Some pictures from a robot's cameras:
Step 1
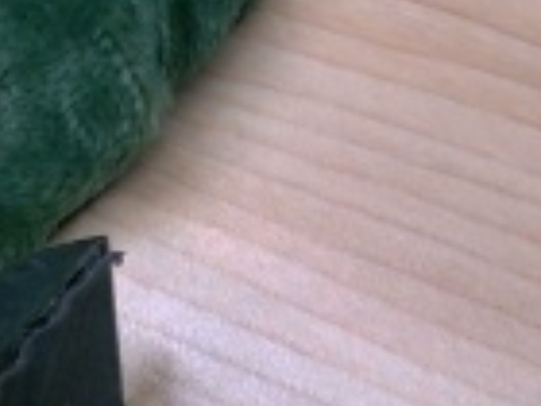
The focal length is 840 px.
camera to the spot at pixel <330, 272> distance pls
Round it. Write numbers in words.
eleven centimetres
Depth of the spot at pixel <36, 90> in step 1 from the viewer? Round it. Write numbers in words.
eleven centimetres
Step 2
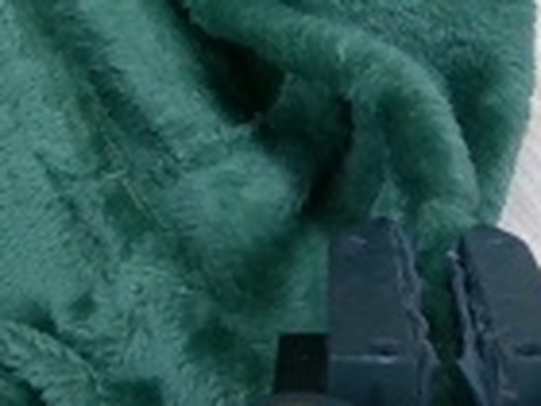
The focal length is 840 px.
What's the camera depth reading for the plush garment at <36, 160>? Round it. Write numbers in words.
twelve centimetres
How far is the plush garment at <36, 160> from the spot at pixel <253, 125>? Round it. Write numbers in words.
three centimetres
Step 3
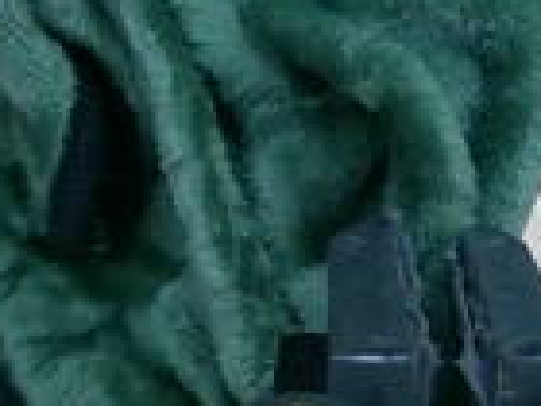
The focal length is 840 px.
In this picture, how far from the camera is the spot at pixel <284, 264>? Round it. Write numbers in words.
twelve centimetres
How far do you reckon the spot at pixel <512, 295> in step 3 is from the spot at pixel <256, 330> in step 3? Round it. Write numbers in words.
four centimetres
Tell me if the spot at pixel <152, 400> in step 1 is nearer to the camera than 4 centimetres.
no
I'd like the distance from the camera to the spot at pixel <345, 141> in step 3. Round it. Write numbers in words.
twelve centimetres
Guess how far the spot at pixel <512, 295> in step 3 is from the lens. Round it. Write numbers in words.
eight centimetres
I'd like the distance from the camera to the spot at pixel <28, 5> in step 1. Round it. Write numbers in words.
eleven centimetres
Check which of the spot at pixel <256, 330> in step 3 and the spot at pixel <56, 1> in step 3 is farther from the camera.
the spot at pixel <56, 1> in step 3
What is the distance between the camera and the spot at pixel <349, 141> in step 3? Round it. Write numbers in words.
twelve centimetres
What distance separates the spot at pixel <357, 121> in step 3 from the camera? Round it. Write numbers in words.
twelve centimetres
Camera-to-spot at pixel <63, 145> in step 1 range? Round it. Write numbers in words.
eleven centimetres
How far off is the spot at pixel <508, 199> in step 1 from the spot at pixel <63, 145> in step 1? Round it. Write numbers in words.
six centimetres
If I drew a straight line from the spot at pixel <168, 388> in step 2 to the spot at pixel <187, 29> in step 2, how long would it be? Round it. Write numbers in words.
six centimetres
